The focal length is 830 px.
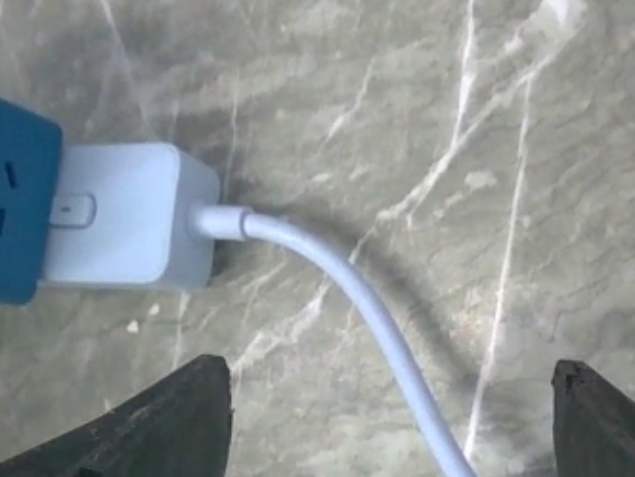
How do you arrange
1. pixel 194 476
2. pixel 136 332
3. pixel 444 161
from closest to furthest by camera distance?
1. pixel 194 476
2. pixel 444 161
3. pixel 136 332

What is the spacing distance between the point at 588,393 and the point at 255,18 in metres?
0.197

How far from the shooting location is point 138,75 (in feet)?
0.983

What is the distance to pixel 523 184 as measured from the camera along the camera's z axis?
0.779 ft

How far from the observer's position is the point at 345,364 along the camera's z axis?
260mm

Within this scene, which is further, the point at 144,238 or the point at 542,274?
the point at 144,238

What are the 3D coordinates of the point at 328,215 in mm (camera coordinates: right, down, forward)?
(4, -7, 265)

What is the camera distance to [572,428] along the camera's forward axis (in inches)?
4.72

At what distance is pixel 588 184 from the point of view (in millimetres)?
229

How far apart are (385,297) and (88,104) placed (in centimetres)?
13.2

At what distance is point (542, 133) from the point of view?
0.773 feet

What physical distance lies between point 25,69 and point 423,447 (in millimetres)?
201

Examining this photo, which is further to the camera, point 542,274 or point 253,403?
point 253,403

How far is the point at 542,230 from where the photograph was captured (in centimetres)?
23.4

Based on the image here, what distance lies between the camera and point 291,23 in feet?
0.899

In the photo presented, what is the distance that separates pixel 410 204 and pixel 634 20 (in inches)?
3.27

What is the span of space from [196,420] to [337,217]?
0.143 metres

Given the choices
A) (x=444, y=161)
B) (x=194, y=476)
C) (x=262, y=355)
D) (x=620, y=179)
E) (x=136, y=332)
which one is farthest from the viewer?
(x=136, y=332)

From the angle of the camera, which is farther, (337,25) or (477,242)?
(337,25)

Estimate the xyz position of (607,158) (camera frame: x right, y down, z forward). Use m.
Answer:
(0.082, -0.023, 0.227)

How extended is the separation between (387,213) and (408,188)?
1.0cm

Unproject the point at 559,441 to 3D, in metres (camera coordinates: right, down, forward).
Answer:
(0.040, 0.034, 0.133)

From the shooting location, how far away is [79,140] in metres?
0.310
